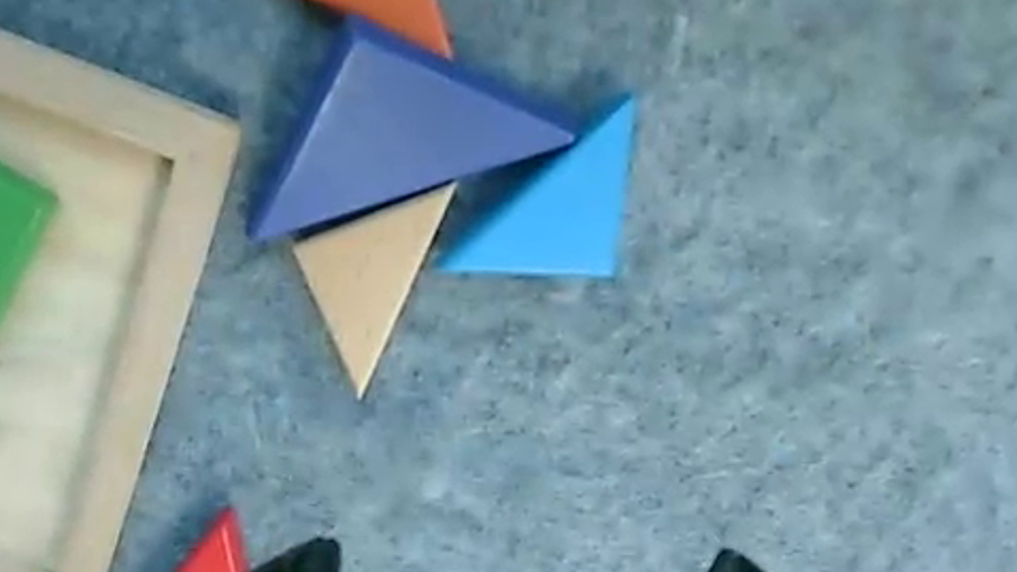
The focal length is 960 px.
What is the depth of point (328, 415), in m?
0.206
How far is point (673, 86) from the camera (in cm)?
18.1
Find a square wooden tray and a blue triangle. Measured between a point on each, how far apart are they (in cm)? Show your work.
Square wooden tray: at (20, 436), depth ≈ 20.7 cm
Blue triangle: at (558, 228), depth ≈ 18.2 cm
Difference in the image plane ≈ 11.9 cm
Depth difference = 20.7 − 18.2 = 2.5 cm
Distance = √(difference in the image plane² + depth difference²) = √(11.9² + 2.5²) = 12.2 cm
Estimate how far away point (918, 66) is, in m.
0.179
